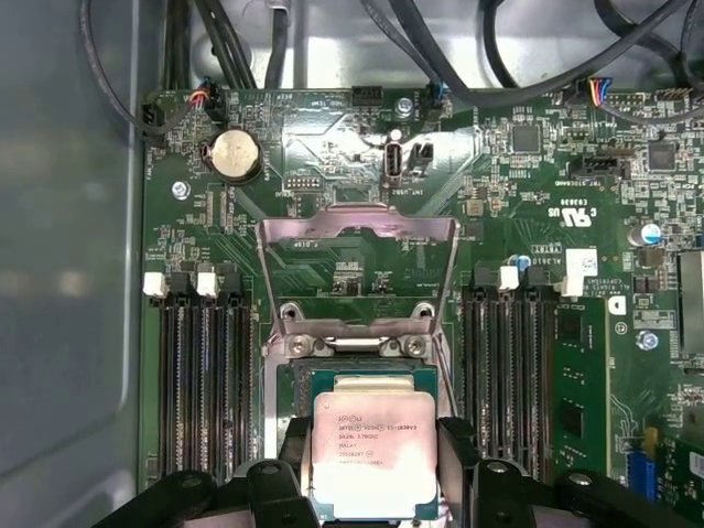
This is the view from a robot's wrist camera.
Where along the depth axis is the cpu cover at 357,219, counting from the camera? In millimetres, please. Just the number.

183

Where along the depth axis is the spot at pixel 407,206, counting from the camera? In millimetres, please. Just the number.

184

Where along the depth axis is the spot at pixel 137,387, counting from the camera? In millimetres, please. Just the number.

177

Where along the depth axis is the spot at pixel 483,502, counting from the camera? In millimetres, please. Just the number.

94

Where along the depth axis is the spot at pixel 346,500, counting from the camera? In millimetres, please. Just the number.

151

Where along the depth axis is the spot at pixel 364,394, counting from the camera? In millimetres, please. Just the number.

156

